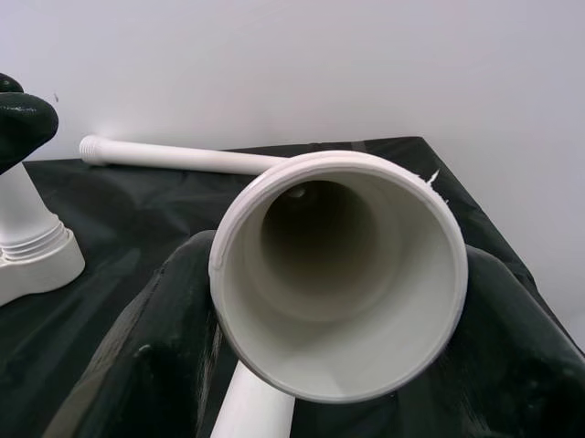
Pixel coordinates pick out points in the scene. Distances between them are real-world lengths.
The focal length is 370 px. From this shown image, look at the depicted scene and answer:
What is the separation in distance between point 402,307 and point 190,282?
0.046 meters

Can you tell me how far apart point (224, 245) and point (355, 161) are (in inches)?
1.05

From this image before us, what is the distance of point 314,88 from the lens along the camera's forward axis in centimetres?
52.3

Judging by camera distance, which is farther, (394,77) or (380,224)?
(394,77)

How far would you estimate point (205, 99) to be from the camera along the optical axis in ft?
1.768

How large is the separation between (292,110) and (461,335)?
504 mm

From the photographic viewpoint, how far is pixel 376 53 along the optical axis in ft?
1.619

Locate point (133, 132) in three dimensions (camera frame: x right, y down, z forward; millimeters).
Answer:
(-244, -126, 569)

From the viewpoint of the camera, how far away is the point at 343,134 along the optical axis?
0.551 meters

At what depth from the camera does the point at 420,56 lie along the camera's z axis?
0.492 metres

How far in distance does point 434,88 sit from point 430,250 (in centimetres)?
50.1

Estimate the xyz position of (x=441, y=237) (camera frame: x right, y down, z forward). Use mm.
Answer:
(28, 4, 68)

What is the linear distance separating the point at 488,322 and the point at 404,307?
0.020 m

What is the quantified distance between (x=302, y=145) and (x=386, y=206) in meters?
0.482

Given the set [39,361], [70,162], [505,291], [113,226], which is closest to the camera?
[505,291]

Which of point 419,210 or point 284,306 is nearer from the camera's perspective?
point 419,210

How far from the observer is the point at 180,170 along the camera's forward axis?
54.3cm

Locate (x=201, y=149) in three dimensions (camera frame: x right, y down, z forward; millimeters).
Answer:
(-142, -102, 578)

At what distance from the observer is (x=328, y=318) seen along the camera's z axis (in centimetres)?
9.3

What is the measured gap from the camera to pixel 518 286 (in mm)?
66

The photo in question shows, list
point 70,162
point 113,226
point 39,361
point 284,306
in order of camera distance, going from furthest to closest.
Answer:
1. point 70,162
2. point 113,226
3. point 39,361
4. point 284,306

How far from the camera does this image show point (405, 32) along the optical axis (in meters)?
0.479

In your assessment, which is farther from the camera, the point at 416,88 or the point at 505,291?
the point at 416,88
